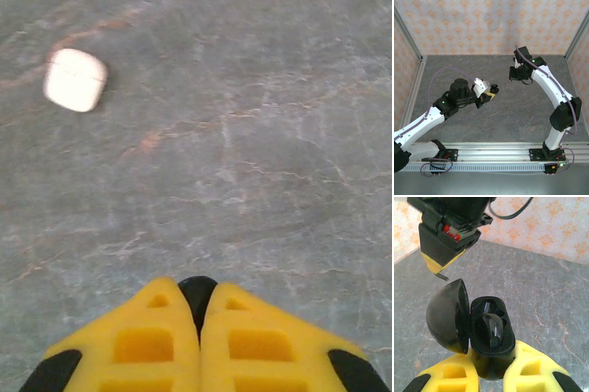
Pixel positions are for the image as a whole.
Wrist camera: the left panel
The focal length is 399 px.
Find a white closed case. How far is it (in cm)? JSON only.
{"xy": [74, 79], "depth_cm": 30.5}
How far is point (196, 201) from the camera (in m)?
0.302
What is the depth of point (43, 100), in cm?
33.6
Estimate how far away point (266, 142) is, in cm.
28.9
